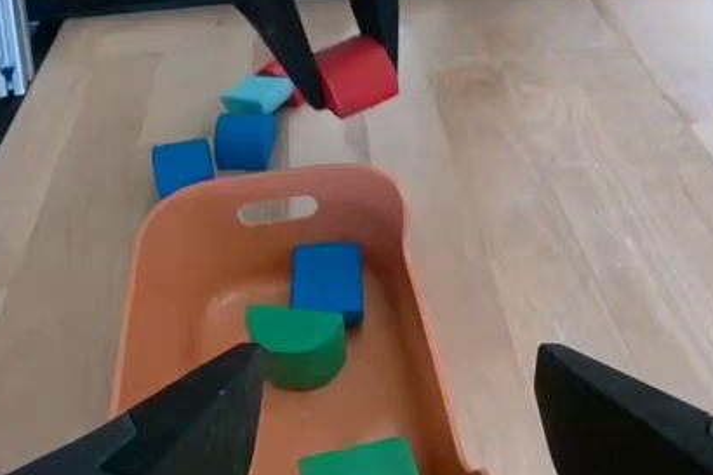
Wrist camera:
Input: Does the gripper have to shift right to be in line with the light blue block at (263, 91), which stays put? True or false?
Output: false
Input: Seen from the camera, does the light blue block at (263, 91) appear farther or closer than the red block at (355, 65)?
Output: farther
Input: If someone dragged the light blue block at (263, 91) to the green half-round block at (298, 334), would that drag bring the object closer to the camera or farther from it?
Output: closer
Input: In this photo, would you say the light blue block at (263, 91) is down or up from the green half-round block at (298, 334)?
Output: up
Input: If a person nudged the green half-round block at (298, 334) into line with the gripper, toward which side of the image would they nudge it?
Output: right
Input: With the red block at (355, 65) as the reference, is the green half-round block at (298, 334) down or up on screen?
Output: down
